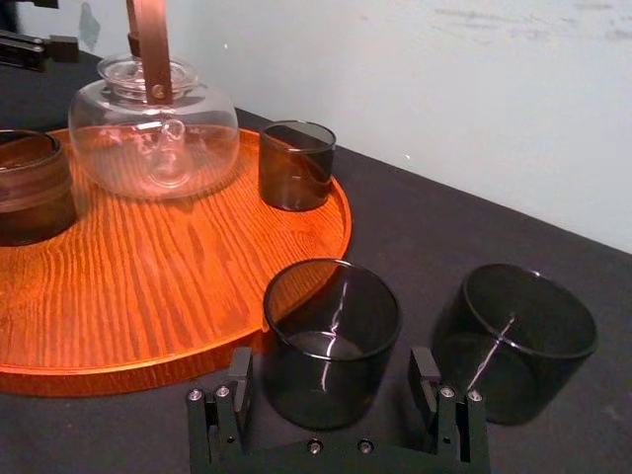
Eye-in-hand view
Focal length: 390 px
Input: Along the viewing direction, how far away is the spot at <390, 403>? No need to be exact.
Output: Close to 206 millimeters.
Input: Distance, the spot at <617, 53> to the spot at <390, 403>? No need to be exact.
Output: Close to 325 millimeters.
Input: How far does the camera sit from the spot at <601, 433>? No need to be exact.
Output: Roughly 203 millimeters from the viewpoint.
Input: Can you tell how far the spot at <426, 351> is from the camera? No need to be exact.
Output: 172 millimeters, roughly.
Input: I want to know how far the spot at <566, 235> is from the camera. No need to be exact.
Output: It's 363 millimeters away.
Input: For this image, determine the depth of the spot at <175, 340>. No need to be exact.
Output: Around 221 millimeters.
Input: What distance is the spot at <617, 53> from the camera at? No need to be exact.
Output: That's 307 millimeters.
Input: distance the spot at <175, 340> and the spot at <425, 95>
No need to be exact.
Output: Around 341 millimeters, point to point.
